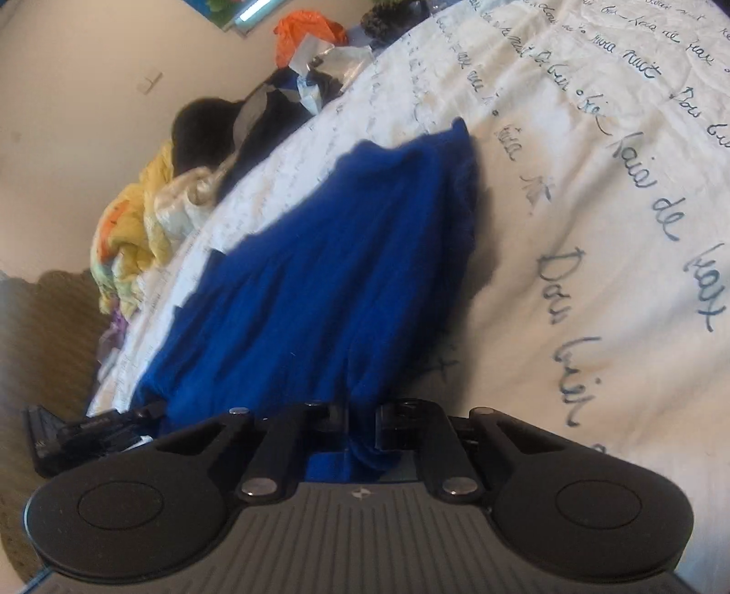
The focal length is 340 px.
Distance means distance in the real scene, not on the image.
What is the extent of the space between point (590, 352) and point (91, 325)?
203.1 cm

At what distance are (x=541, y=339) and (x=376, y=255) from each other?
0.102 meters

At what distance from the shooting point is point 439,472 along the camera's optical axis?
0.060 meters

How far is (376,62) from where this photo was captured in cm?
47.1

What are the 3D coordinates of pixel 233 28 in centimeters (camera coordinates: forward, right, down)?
(145.7, -78.9, -170.7)

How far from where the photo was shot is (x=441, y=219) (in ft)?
0.527

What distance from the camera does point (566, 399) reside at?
0.350 ft

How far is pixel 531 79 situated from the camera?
0.653 feet

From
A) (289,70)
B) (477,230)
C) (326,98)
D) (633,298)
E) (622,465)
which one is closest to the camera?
(622,465)

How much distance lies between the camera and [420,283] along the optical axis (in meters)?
0.140

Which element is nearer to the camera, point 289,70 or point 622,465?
point 622,465

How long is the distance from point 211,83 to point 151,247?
4.853 feet

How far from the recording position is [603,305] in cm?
11.1

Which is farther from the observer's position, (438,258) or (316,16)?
(316,16)

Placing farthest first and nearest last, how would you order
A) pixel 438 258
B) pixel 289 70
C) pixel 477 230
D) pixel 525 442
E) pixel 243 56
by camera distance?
pixel 243 56 → pixel 289 70 → pixel 477 230 → pixel 438 258 → pixel 525 442

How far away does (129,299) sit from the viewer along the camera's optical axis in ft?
2.968

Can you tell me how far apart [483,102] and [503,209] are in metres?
0.126

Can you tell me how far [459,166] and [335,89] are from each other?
1.882 ft

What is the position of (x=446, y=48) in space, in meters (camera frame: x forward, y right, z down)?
(0.339, 0.109, -0.334)

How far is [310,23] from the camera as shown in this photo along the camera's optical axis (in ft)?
3.397

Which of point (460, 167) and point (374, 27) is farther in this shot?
point (374, 27)

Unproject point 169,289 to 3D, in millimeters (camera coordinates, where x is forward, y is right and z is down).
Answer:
(646, -412, -38)

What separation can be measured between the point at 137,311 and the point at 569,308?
1.036 m
